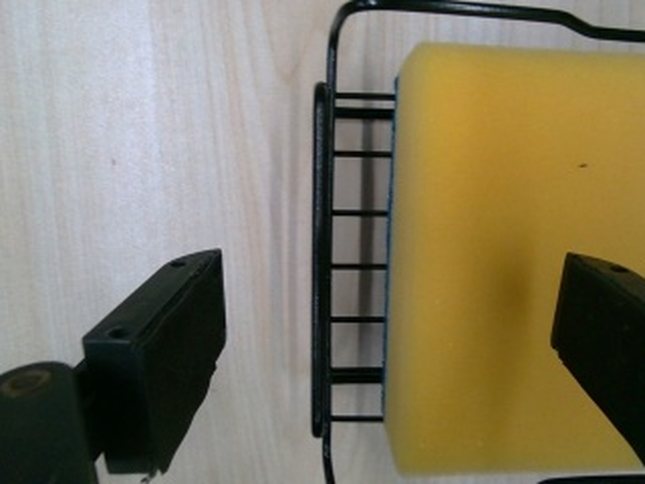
Input: What is the direct line distance between the spot at pixel (39, 230) and the yellow sponge at (525, 263)? (Unit: inches) Leave out the unit.
Output: 6.7
Input: how far is it the spot at pixel (611, 402) to the spot at pixel (335, 452)
(Unit: inches) Leave out the unit.
Output: 5.4
Input: need distance the spot at pixel (637, 295) to the spot at pixel (148, 162)
(Unit: inches) Leave out the unit.
Output: 6.2
Input: Is the yellow sponge at (525, 263) or the spot at pixel (182, 249) the nearer one?
Output: yellow sponge at (525, 263)
Input: How far away does the spot at pixel (611, 402) sit from the point where this was shot? (Unit: inches) Leave out the unit.
Output: 2.9
Input: Tell me how far into the scene the spot at pixel (637, 295) sits, measured from the camera. (Unit: inches) Leave out the unit.
Output: 2.7
Input: Checking: how far is the spot at pixel (426, 277) from the spot at pixel (182, 249)? (Unit: inches) Leave out the unit.
Output: 4.1
